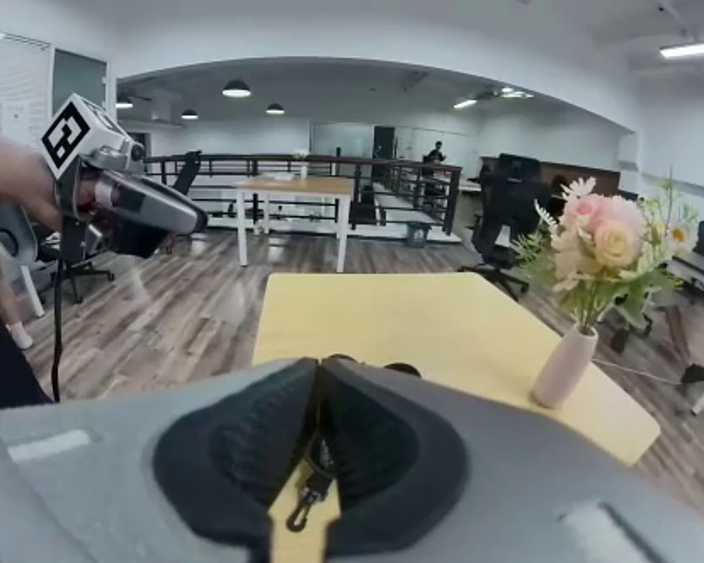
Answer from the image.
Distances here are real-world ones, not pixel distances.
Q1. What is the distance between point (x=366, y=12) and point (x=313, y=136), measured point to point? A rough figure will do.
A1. 2.6 m.

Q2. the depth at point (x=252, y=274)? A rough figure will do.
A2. 2.1 m.

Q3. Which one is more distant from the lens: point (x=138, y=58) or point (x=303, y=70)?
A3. Point (x=303, y=70).

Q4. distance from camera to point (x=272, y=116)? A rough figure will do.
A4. 4.2 m.

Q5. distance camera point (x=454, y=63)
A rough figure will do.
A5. 2.4 m.

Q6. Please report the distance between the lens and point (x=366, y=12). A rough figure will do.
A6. 1.9 m.

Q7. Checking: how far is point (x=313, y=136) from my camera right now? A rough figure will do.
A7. 4.3 m.

